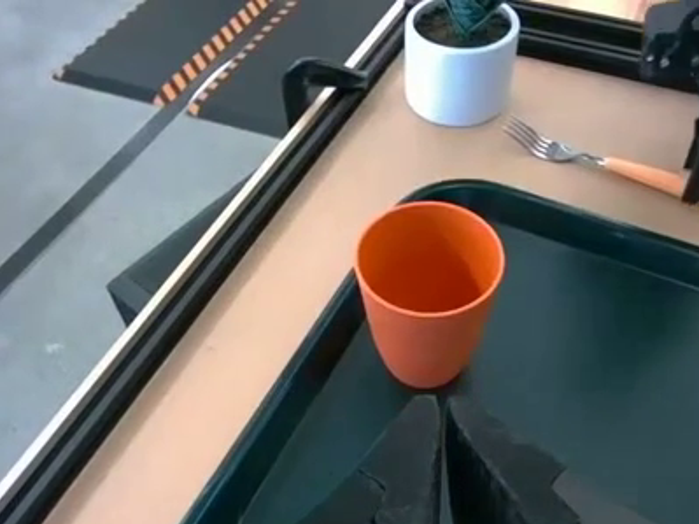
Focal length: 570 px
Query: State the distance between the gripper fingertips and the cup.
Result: 0.253 m
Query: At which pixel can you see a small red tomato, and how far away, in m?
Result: no small red tomato visible
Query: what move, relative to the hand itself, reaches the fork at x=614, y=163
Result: right 0.179 m, then up 0.017 m, then forward 0.404 m
